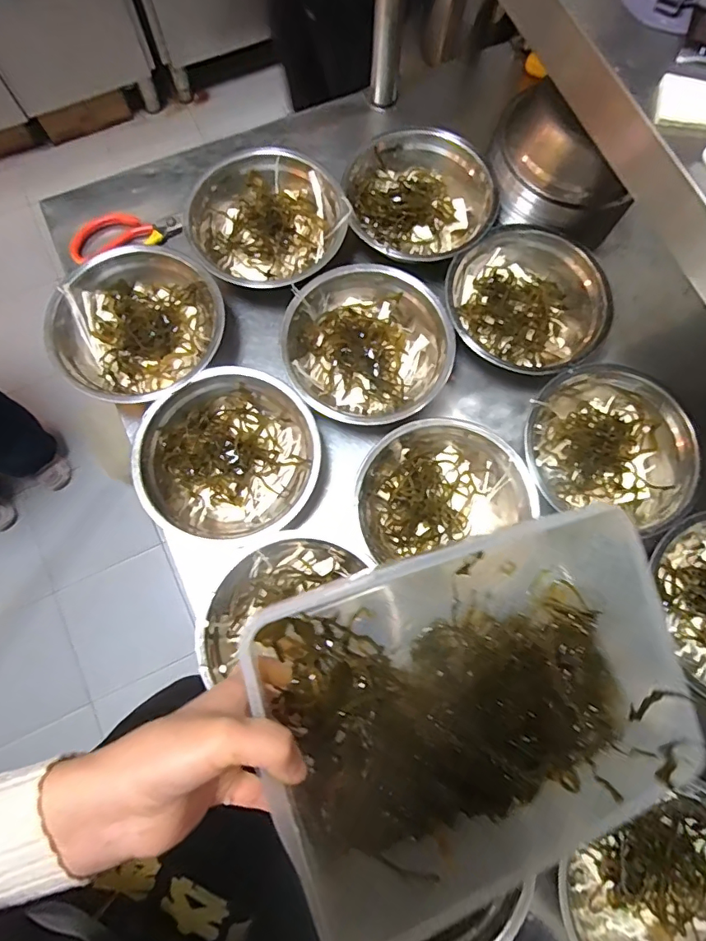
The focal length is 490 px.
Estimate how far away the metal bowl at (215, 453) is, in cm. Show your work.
Opposite edges: (131, 452), (321, 452)
Actual span across the view ≈ 21.1 cm
Span in pixels = 321 − 131 = 190 px
Depth = focal length × actual span / span in pixels = 490 × 21.1 / 190 = 54.4 cm
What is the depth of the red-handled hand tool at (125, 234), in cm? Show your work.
Opposite edges: (68, 249), (181, 222)
Actual span across the view ≈ 14.7 cm
Span in pixels = √((181 − 68)² + (249 − 222)²) = 116 px
Depth = focal length × actual span / span in pixels = 490 × 14.7 / 116 = 62.1 cm
